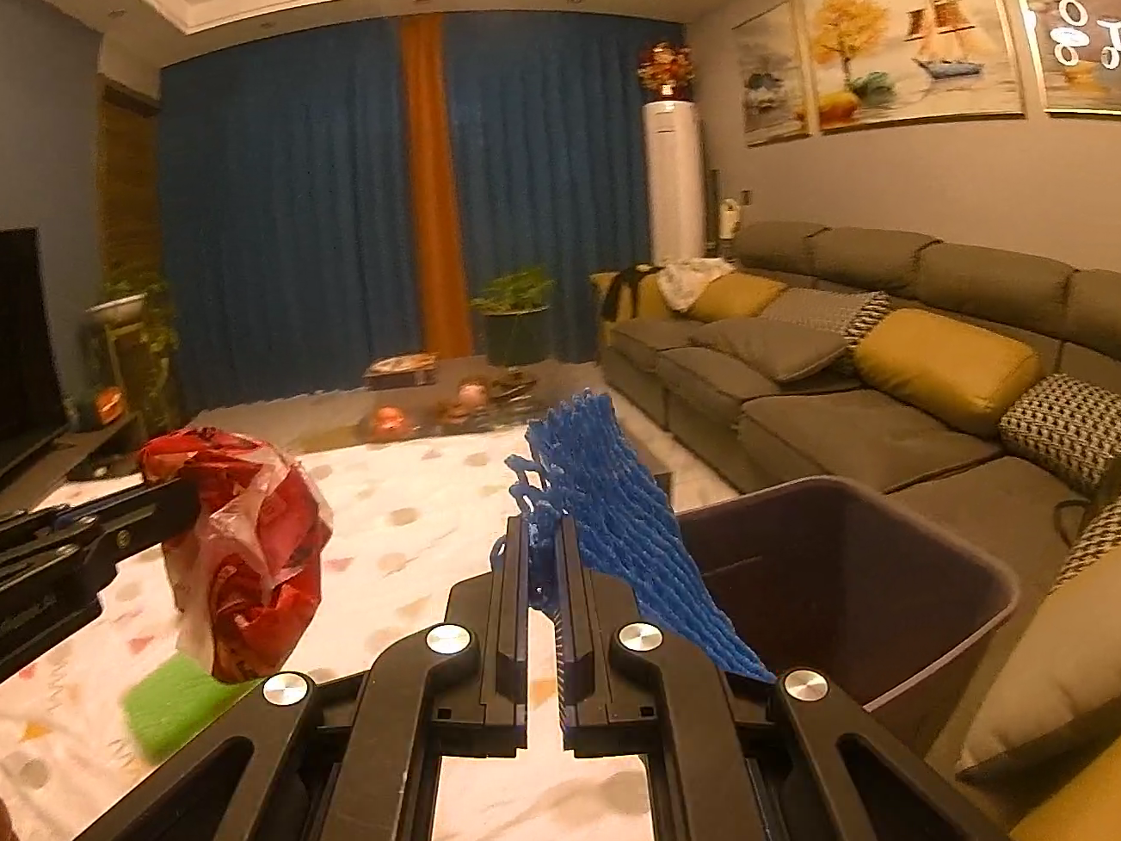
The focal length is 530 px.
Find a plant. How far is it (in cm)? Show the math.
Position in the image: (520, 292)
Edges: (470, 302), (553, 283)
Size in the image = √((553 - 470)² + (302 - 283)²) = 85 px
True size ≈ 24.9 cm
Distance = focal length × true size / size in the image = 530 × 24.9 / 85 = 155.3 cm
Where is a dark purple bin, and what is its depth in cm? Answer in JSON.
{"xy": [826, 575], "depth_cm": 40.2}
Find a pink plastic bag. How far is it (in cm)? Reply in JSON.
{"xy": [248, 567], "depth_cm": 15.2}
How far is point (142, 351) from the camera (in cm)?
189.7
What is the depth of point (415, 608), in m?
0.38
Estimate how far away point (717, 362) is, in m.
1.86
